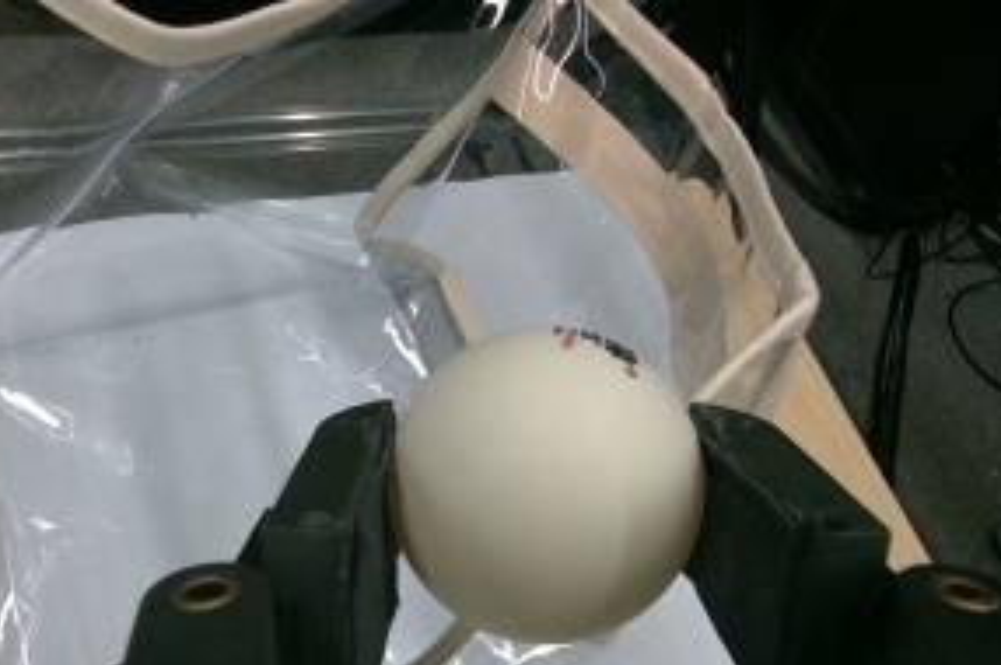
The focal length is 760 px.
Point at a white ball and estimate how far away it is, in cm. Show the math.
Location: (547, 477)
Edges: (547, 330), (547, 642)
Span in pixels = 642 - 330 = 312 px
True span ~ 3.6 cm
Depth = focal length * true span / span in pixels = 760 * 3.6 / 312 = 8.8 cm
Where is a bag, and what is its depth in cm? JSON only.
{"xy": [183, 264], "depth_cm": 37.4}
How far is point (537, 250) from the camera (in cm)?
43.3
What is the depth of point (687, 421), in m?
0.091
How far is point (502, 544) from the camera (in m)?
0.083
